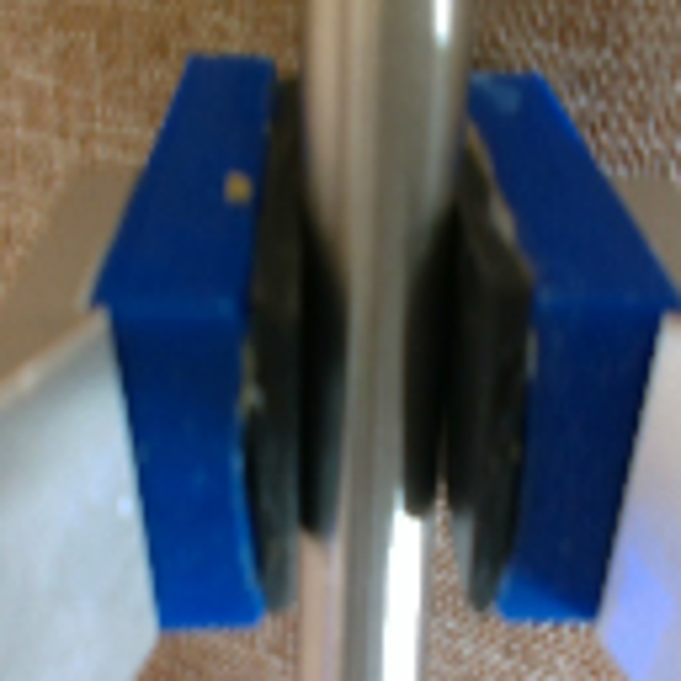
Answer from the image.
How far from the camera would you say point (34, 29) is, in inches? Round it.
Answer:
Looks like 8 in.
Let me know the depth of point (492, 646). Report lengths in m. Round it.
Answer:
It's about 0.22 m away.
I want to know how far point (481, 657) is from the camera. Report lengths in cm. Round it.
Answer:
The depth is 23 cm.
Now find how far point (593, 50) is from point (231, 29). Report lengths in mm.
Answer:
Roughly 103 mm in a straight line.
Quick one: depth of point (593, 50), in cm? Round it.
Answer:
About 18 cm from the camera.
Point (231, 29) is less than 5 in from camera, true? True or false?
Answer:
false
